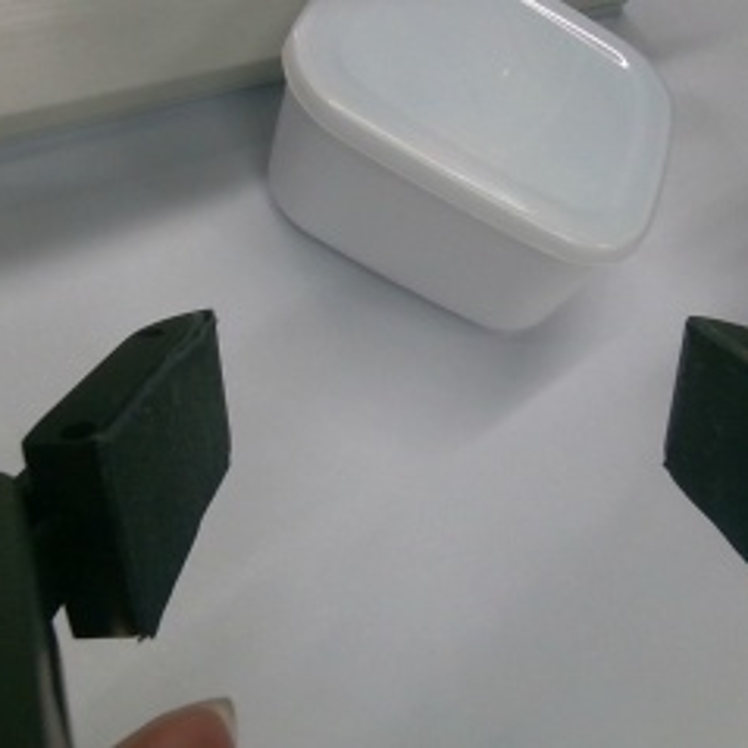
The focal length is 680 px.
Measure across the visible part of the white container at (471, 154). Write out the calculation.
Physical size ≈ 13.0 cm
Edges: (270, 164), (661, 164)
Apparent size = 661 − 270 = 391 px
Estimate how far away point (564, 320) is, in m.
0.273
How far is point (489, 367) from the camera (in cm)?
24.9
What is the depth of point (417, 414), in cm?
22.9
